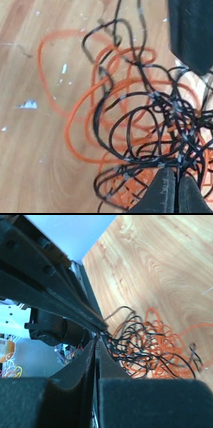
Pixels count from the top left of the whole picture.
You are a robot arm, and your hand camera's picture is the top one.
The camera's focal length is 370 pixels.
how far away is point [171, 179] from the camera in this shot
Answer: Maybe 13.2 centimetres.
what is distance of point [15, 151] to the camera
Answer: Approximately 32.1 centimetres.
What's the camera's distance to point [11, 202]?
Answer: Maybe 31.3 centimetres.
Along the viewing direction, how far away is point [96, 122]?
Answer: Maybe 32.0 centimetres.
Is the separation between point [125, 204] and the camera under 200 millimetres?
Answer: no
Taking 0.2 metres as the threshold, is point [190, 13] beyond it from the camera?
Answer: no
